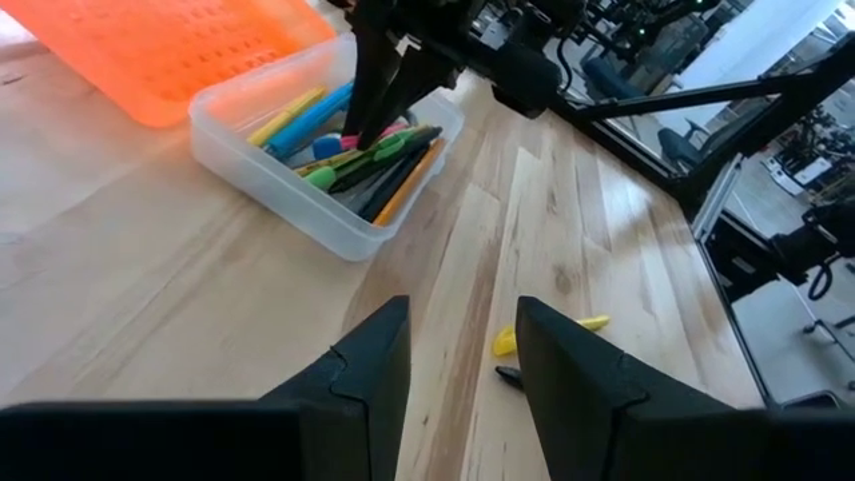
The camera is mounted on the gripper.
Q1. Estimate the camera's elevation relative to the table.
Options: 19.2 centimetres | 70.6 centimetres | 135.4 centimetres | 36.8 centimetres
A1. 19.2 centimetres

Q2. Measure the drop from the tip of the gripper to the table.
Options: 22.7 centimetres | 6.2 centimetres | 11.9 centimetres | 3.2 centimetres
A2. 11.9 centimetres

